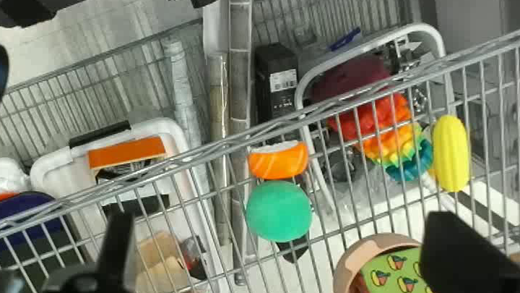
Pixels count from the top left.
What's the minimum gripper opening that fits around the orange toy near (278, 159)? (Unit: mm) 37 mm
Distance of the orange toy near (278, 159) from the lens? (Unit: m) 0.530 m
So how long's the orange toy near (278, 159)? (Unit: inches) 2.4 in
